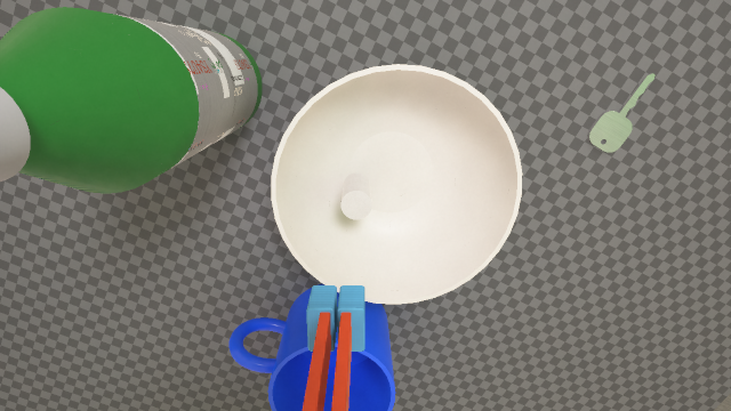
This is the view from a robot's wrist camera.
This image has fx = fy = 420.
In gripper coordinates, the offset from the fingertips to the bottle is 7 cm to the left, 8 cm up and 0 cm back.
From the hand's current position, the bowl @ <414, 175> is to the right.
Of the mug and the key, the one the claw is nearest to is the mug.
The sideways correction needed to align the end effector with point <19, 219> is 26 cm to the left.
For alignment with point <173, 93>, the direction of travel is left.
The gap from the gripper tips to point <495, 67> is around 21 cm.
